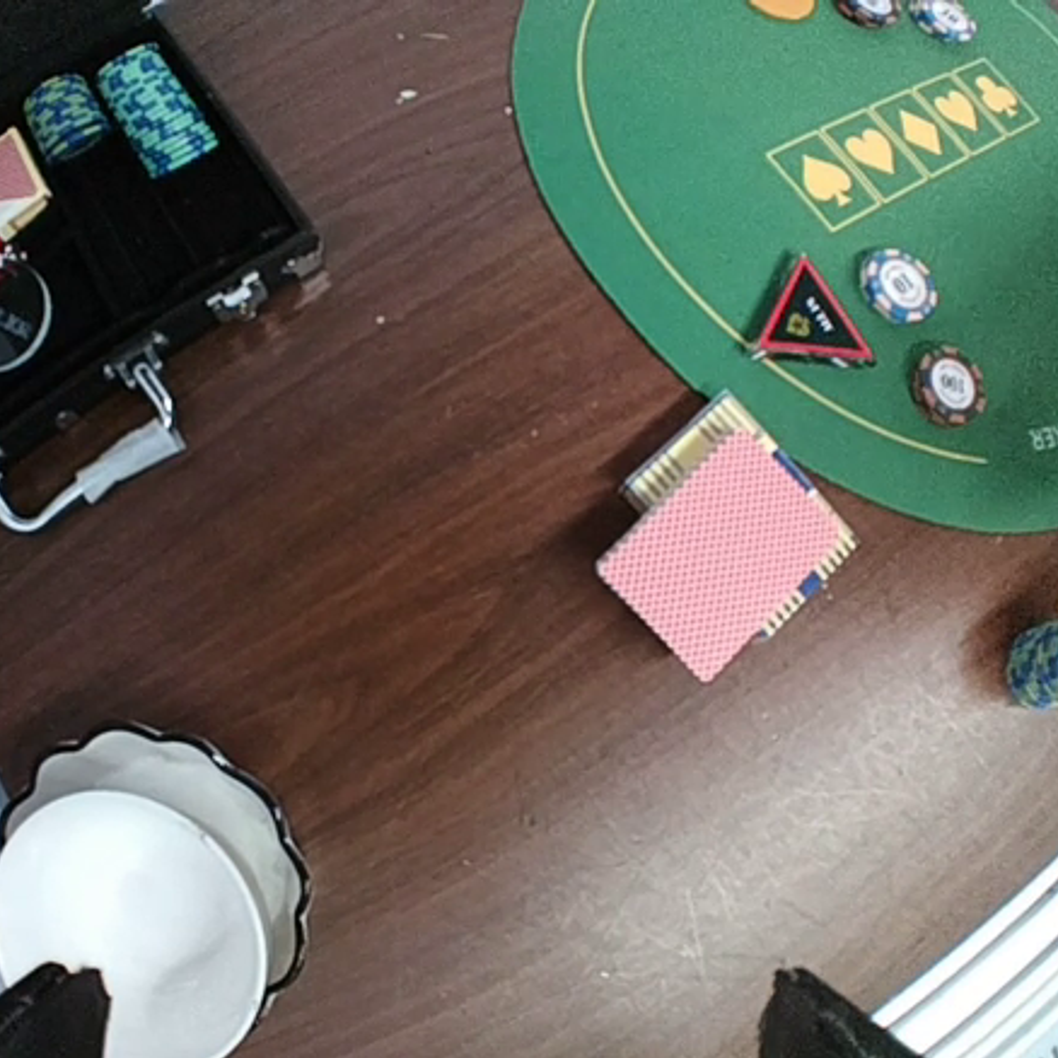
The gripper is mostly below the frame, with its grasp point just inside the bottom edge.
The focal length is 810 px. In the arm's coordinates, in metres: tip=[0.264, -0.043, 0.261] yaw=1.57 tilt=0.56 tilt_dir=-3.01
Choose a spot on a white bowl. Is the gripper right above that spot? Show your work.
White bowl: pixel (112, 882)
Spot straight below the gripper: (471, 803)
Gap right in the image ≈ -0.134 m
Gap up in the image ≈ -0.029 m
Image right, in the arm's axes = (cos(yaw), sin(yaw)) = (cos(1.57), sin(1.57)) = (0.001, 1.000)
Image up, in the arm's axes = (-sin(yaw), cos(yaw)) = (-1.000, 0.001)
Move = gap right × image right + gap up × image up = -0.134 × (0.001, 1.000) + (-0.029) × (-1.000, 0.001) = (0.029, -0.134) m
Goal = tip + move = (0.264, -0.043) + (0.029, -0.134) = (0.293, -0.177) m
Distance to move = √(0.029² + (-0.134)²) = 0.137 m
Lined up (within 0.02 m)? 0.137 ≥ 0.02, so no
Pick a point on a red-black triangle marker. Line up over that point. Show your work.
Red-black triangle marker: pixel (810, 324)
Spot straight below the gripper: (471, 803)
Gap right in the image ≈ 0.164 m
Gap up in the image ≈ 0.218 m
Image right, in the arm's axes = (cos(yaw), sin(yaw)) = (cos(1.57), sin(1.57)) = (0.001, 1.000)
Image up, in the arm's axes = (-sin(yaw), cos(yaw)) = (-1.000, 0.001)
Move = gap right × image right + gap up × image up = 0.164 × (0.001, 1.000) + 0.218 × (-1.000, 0.001) = (-0.218, 0.164) m
Goal = tip + move = (0.264, -0.043) + (-0.218, 0.164) = (0.046, 0.121) m
Distance to move = √((-0.218)² + 0.164²) = 0.273 m
Lined up before the move (within 0.02 m)? 0.273 ≥ 0.02, so no
